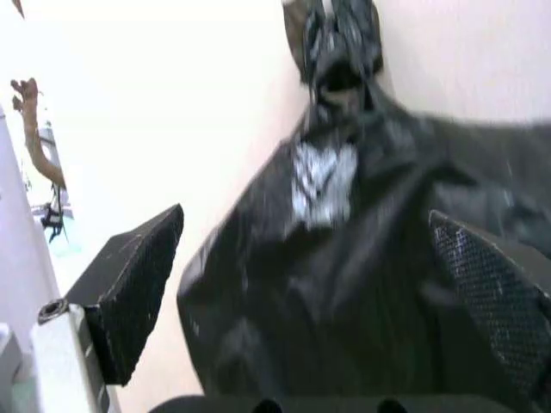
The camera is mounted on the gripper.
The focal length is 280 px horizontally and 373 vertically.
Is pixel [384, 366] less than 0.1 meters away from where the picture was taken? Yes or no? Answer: No
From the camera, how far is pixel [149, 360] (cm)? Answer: 48.8 centimeters
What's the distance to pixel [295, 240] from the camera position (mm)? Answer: 224 millimeters
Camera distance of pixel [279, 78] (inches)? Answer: 11.1 inches
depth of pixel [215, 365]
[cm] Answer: 25.3 centimeters
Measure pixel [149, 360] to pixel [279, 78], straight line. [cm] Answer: 42.7 centimeters
